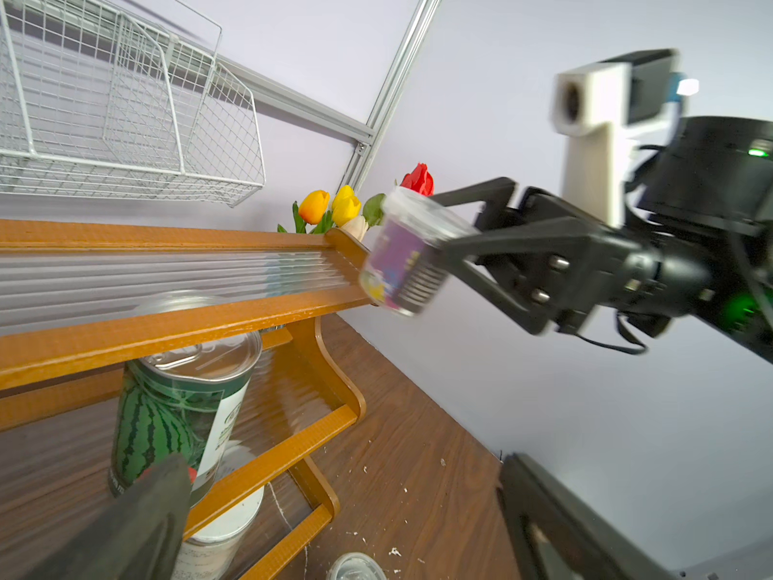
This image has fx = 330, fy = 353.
The side-to-side move that centers the gripper on the short tin can located at (184,389) is 8 cm to the left.
